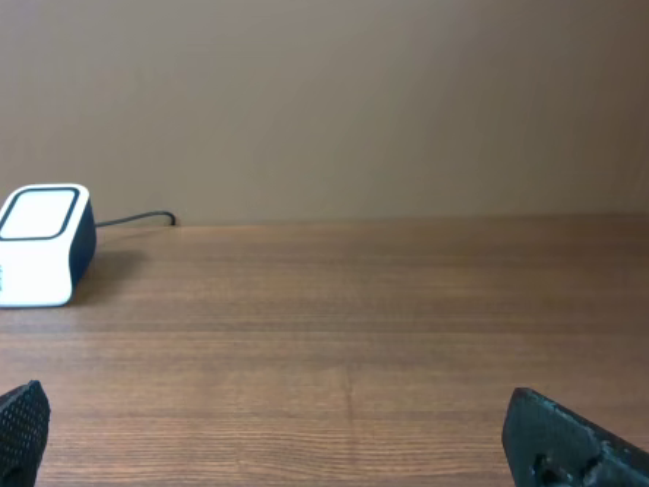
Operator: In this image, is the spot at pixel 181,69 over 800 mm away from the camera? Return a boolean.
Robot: false
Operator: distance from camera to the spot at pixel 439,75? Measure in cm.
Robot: 57.3 cm
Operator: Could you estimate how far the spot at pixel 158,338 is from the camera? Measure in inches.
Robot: 15.9 in
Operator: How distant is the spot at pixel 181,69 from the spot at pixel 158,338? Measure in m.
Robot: 0.316 m
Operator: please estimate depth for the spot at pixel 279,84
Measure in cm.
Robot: 55.7 cm
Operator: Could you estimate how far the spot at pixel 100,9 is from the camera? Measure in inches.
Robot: 19.6 in
